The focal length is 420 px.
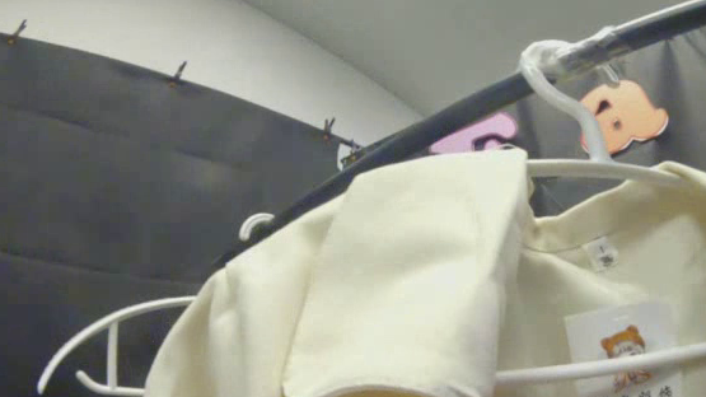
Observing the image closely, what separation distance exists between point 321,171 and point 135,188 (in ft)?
2.24

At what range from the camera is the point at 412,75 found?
2.77 m

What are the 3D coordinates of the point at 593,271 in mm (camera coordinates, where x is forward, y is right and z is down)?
(181, 124, 40)

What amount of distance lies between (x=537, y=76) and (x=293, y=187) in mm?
1166

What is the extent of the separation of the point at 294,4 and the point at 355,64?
68.4 centimetres

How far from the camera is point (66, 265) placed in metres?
0.72

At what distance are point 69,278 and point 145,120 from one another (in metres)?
0.57

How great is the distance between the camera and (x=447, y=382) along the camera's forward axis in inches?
3.32

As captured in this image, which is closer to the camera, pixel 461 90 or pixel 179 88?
pixel 179 88

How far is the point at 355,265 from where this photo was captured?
0.419ft

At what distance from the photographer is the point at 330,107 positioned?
2.19 meters

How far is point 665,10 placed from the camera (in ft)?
0.53

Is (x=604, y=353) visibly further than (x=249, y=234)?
No

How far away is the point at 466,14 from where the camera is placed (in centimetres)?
220.9

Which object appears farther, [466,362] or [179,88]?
[179,88]

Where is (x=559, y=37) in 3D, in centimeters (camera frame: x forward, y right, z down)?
(220.3, 125.2, -124.0)

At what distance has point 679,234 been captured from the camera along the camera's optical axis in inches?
6.42

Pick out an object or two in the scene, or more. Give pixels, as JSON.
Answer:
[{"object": "white hanger", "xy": [598, 166]}]
